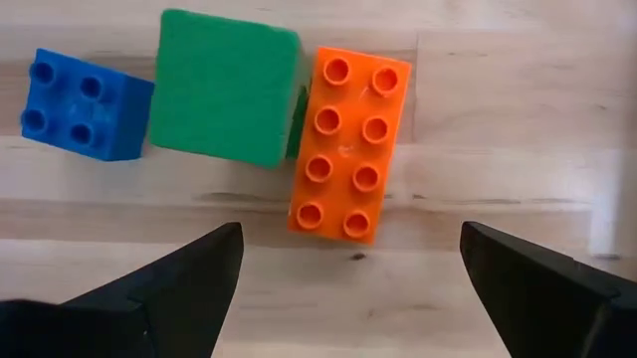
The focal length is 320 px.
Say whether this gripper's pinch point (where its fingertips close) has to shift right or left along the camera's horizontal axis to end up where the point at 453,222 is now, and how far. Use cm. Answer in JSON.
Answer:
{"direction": "right", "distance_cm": 4.3}

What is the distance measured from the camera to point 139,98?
0.120 metres

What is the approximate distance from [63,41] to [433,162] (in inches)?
6.12

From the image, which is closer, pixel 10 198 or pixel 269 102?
pixel 269 102

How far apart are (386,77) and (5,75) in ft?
0.493

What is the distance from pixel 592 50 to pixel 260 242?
0.153 meters

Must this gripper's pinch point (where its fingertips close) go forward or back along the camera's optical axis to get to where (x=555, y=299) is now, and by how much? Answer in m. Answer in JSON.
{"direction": "back", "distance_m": 0.041}

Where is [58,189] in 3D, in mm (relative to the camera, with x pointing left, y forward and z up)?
(111, 134, -4)

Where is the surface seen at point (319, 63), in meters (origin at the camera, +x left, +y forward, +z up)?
(0.001, 0.105, 0.038)

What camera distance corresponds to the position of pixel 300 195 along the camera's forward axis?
110 millimetres

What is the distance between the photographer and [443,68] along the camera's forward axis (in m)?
0.127

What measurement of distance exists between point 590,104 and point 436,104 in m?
0.062

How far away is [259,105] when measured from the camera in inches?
2.83

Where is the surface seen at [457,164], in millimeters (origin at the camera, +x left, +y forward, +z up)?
(-54, 131, 6)

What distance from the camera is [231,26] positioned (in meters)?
0.069

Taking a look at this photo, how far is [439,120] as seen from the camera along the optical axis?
0.423ft

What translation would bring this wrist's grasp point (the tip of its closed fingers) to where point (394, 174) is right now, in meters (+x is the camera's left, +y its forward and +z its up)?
(-0.018, 0.022, 0.021)

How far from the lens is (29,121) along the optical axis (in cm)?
11.0

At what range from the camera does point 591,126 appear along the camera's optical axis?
128 mm

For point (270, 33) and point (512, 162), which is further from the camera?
point (512, 162)

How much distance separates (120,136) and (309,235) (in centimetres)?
8.0

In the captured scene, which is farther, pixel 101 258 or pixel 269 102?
pixel 101 258

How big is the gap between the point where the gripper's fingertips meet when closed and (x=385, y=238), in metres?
0.030

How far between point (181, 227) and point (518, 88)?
14.8cm

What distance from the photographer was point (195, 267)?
0.075 m
